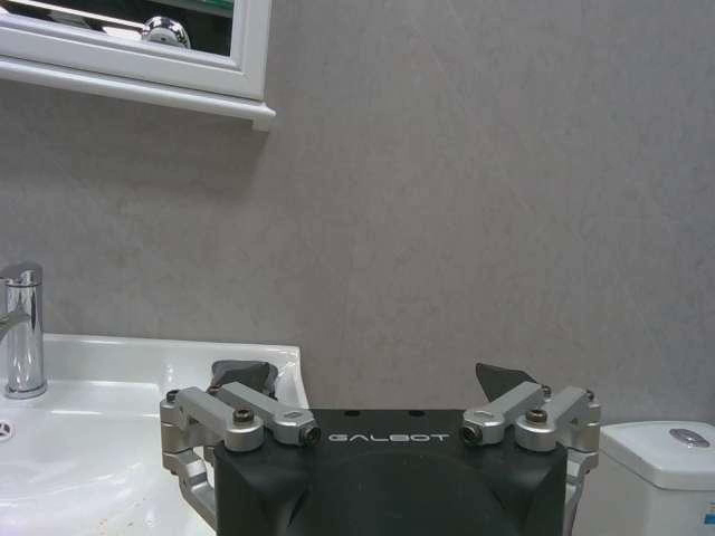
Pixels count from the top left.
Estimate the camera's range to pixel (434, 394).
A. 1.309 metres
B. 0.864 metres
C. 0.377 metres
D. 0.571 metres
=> B. 0.864 metres
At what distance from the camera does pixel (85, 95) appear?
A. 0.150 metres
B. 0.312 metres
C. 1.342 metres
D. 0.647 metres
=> D. 0.647 metres
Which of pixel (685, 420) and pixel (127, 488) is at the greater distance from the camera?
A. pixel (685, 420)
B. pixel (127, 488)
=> A. pixel (685, 420)
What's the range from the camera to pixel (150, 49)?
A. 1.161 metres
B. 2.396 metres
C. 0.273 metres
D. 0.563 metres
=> D. 0.563 metres
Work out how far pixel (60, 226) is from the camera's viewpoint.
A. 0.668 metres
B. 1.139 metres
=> A. 0.668 metres
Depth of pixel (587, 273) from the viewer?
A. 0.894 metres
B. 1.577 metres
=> A. 0.894 metres
